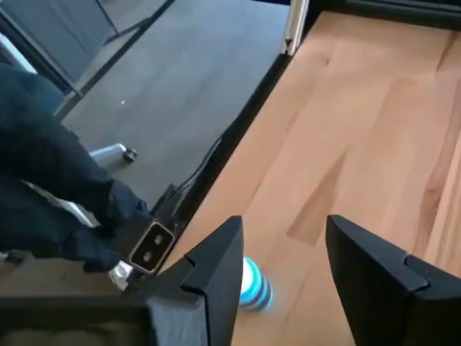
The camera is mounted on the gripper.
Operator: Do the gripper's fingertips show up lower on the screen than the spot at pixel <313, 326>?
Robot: no
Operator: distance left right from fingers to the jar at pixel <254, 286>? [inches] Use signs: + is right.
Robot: -0.6
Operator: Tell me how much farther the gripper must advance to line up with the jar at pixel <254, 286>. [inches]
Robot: 3.3
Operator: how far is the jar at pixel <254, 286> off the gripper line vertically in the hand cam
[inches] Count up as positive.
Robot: -3.9
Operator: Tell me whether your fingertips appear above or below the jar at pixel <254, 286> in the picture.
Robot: above
